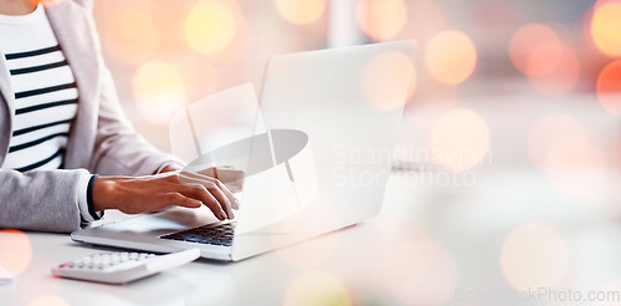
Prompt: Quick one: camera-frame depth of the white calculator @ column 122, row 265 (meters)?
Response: 1.022 meters.

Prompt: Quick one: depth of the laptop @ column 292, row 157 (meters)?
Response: 1.106 meters.

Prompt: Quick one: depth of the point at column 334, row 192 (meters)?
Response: 1.204 meters.

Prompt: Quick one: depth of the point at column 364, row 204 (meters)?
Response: 1.285 meters.

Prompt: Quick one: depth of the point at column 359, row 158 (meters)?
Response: 1.211 meters.

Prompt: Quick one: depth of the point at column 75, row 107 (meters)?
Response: 1.558 meters.

